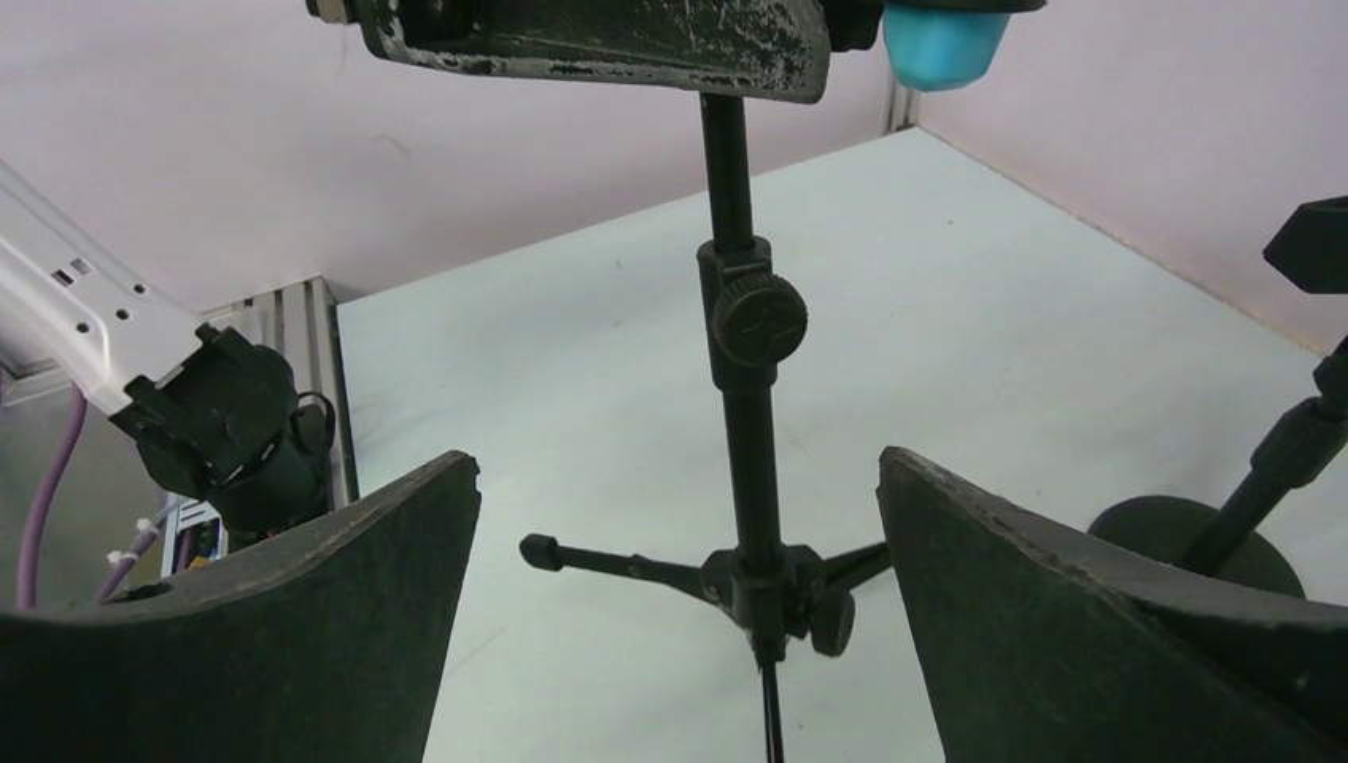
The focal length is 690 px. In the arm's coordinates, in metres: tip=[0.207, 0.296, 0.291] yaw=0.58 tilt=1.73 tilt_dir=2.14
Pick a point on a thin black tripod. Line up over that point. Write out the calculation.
Thin black tripod: pixel (774, 587)
Where the gripper would land: below the image
Gap right in the image ~ 0.024 m
Gap up in the image ~ 0.022 m
Image right, in the arm's axes = (cos(yaw), sin(yaw)) = (cos(0.58), sin(0.58)) = (0.836, 0.548)
Image up, in the arm's axes = (-sin(yaw), cos(yaw)) = (-0.548, 0.836)
Move = gap right * image right + gap up * image up = 0.024 * (0.836, 0.548) + 0.022 * (-0.548, 0.836) = (0.008, 0.032) m
Target = tip + move = (0.207, 0.296) + (0.008, 0.032) = (0.215, 0.328) m
Distance to move = sqrt(0.008**2 + 0.032**2) = 0.033 m
Already lined up (within 0.02 m)? 0.033 >= 0.02, so no
